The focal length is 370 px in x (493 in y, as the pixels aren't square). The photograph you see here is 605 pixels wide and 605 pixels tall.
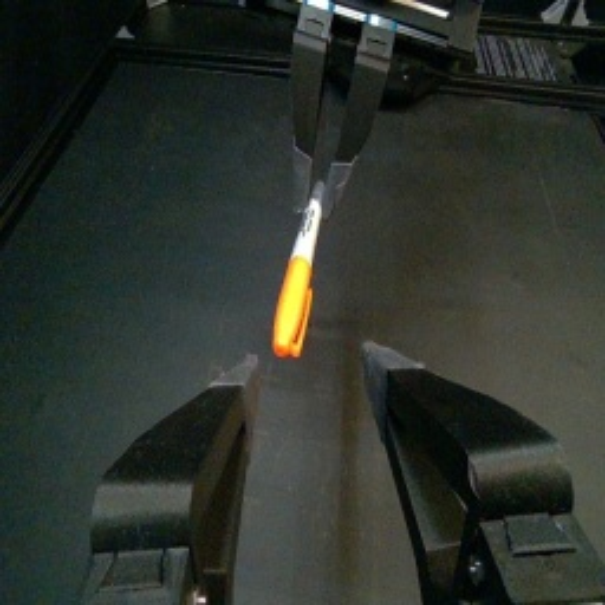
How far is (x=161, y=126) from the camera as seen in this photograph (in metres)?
0.502

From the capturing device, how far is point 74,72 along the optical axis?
20.58 inches

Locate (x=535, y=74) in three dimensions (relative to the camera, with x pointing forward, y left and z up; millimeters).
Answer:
(581, -371, 276)

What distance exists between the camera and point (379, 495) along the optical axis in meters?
0.288

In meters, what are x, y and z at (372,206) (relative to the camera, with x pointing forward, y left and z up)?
(0.435, -0.082, 0.088)

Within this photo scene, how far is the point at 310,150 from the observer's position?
23.3cm

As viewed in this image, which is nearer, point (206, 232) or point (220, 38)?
point (206, 232)

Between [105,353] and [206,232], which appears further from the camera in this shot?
[206,232]

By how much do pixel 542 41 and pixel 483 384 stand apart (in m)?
0.555

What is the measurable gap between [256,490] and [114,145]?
0.391 metres

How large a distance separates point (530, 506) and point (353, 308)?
1.010 feet

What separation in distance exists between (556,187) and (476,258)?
15.6 cm

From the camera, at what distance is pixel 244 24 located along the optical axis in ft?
2.107

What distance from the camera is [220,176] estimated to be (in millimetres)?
456

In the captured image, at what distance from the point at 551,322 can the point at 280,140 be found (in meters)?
0.353

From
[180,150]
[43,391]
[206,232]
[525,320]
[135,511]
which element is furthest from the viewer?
[180,150]

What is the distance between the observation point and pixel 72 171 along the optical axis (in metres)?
0.458

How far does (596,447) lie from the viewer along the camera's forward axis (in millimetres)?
307

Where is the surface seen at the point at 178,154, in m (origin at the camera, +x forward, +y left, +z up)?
(0.475, 0.159, 0.146)

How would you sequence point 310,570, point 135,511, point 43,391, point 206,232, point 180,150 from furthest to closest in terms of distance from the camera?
1. point 180,150
2. point 206,232
3. point 43,391
4. point 310,570
5. point 135,511

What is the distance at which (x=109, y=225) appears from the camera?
41.6cm

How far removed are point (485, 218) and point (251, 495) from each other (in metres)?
0.345
